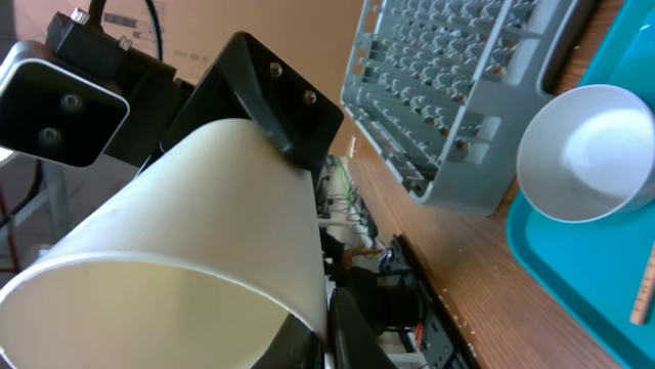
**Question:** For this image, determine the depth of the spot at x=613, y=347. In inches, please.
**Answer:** I'd say 10.8 inches.

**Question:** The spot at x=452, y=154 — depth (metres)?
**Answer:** About 0.388 metres.

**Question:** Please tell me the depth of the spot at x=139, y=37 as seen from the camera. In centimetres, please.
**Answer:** 80.7 centimetres.

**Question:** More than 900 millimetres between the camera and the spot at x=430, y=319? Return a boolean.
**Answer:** False

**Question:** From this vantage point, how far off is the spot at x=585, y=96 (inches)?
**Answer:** Its depth is about 11.9 inches.

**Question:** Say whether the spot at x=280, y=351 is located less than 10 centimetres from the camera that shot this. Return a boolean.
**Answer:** True

